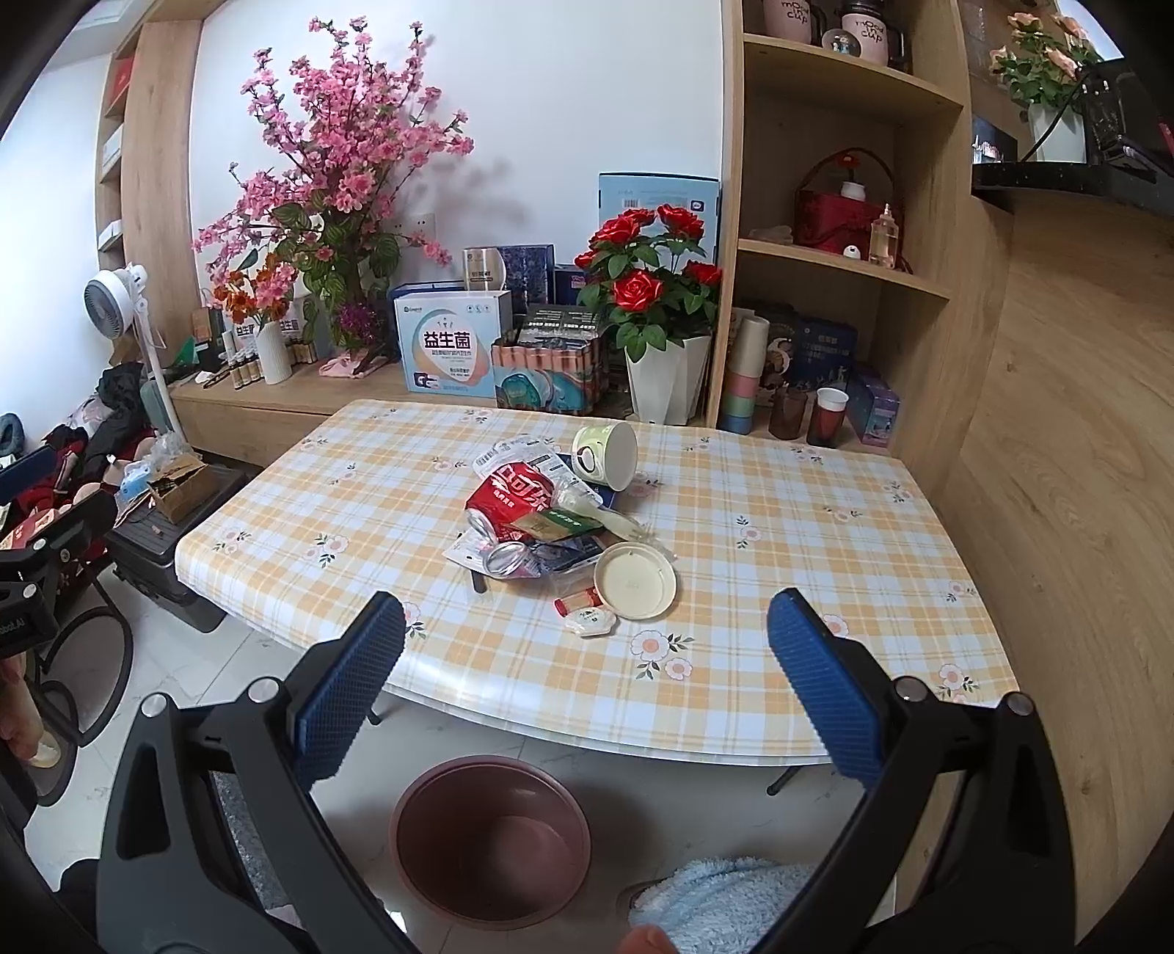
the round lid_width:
93 mm
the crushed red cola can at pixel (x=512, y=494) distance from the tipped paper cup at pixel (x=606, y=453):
123 mm
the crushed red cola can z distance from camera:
540 mm
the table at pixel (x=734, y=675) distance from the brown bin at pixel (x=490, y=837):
575 mm
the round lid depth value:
497 mm
